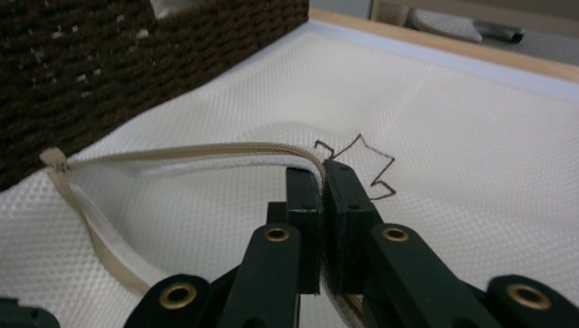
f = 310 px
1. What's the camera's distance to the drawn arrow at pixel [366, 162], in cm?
Around 21.6 cm.
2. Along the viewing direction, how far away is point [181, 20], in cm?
Roughly 25.0 cm from the viewpoint.
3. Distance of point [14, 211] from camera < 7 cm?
No
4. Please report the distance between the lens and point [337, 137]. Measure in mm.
It's about 235 mm away.
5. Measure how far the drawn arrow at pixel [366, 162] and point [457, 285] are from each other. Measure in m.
Roughly 0.165 m.
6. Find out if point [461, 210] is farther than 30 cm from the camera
No
